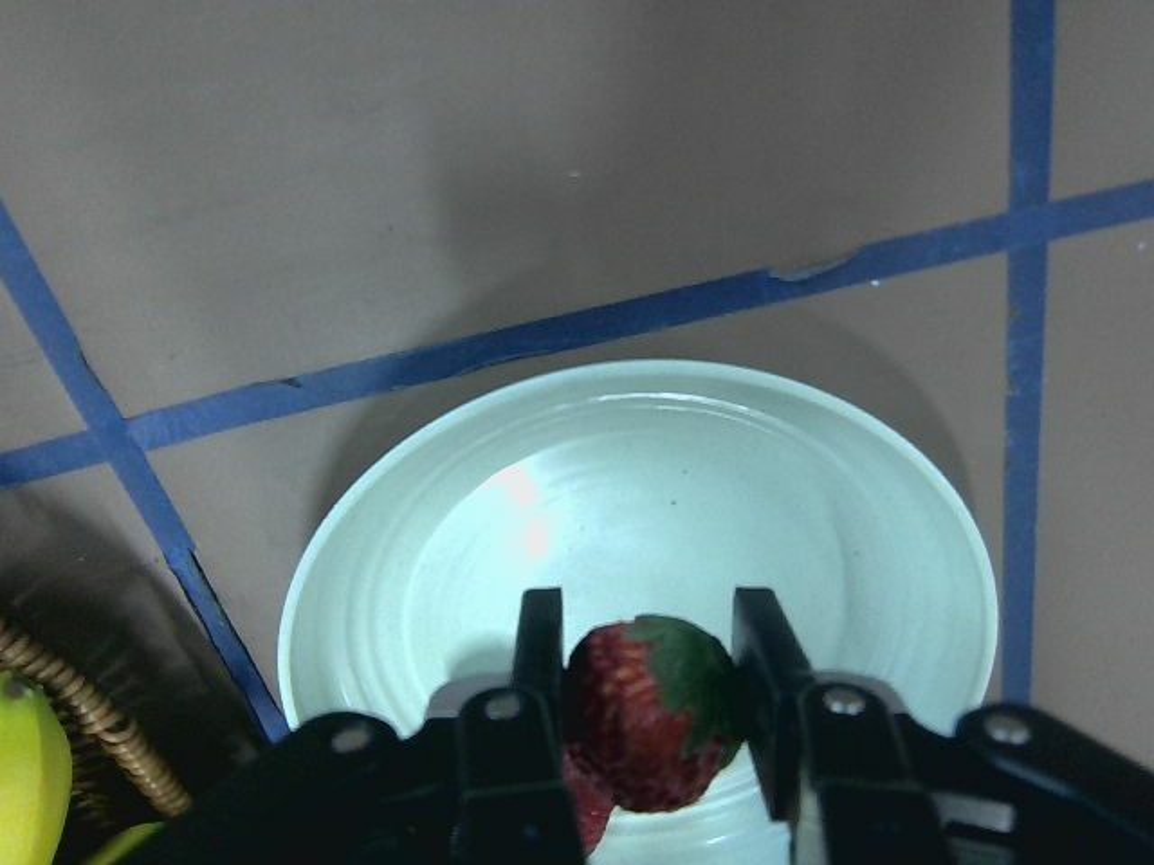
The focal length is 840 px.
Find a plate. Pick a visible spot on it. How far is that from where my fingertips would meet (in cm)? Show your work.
Where the fingertips would meet: pixel (652, 634), depth ≈ 15.9 cm
Plate: pixel (635, 485), depth ≈ 22.5 cm
Ahead = object depth − fingertip depth = 22.5 − 15.9 = 6.6 cm
Right of the fingertips ≈ 0.0 cm
Down from the fingertips ≈ -2.4 cm
Distance = √(ahead² + right² + down²) = √(6.6² + 0.0² + (-2.4)²) = 7.0 cm
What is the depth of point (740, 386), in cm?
19.9
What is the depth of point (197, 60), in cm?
18.0
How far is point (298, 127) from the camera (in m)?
0.187
